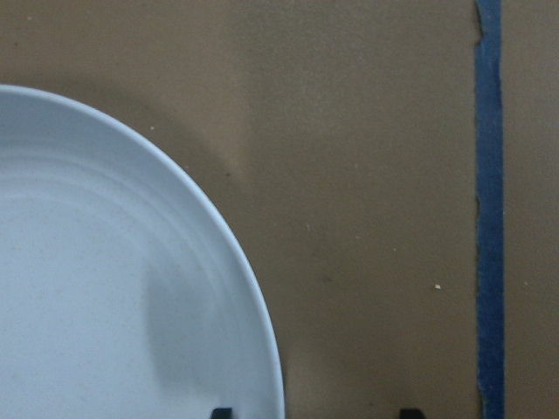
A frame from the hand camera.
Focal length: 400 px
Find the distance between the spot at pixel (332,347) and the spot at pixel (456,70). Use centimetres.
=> 12.0 centimetres
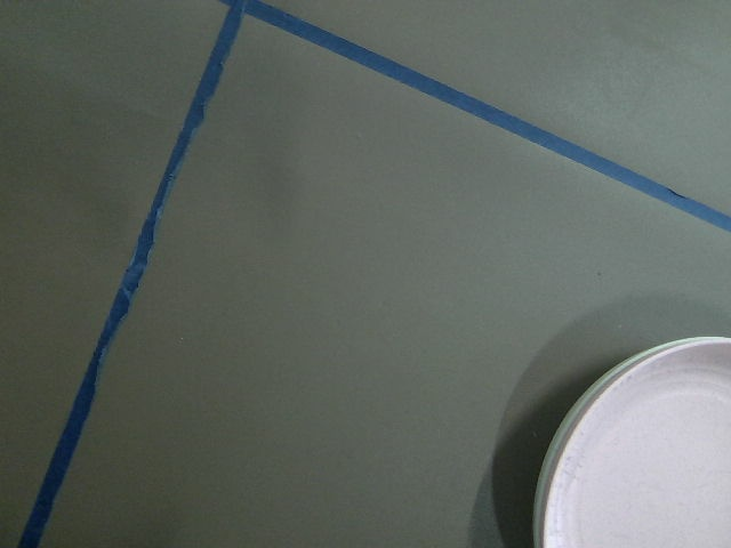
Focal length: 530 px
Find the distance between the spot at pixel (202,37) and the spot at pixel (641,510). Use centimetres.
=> 39.6 centimetres
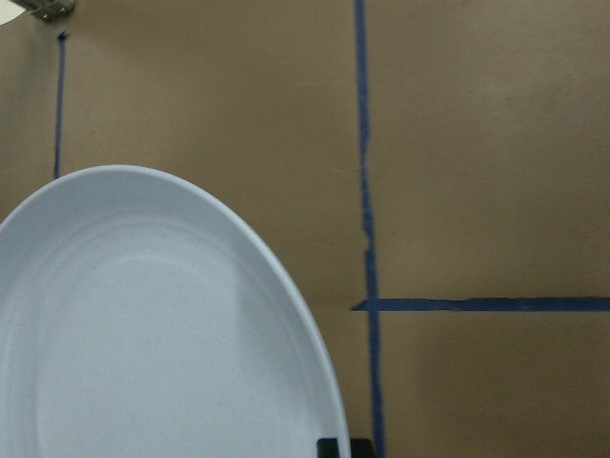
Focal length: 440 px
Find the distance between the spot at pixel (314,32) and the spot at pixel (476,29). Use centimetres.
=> 14.6 centimetres
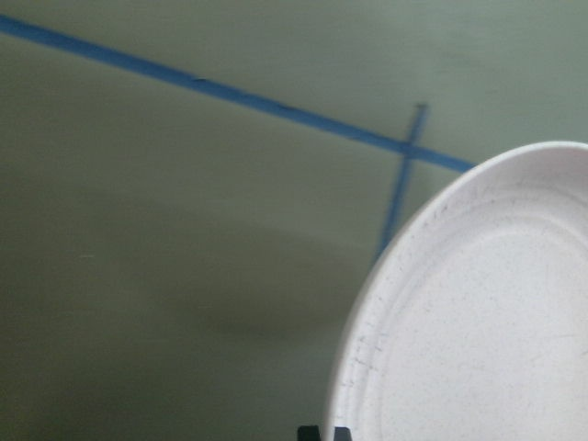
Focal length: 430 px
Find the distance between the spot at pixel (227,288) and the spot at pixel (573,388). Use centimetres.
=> 21.4 centimetres
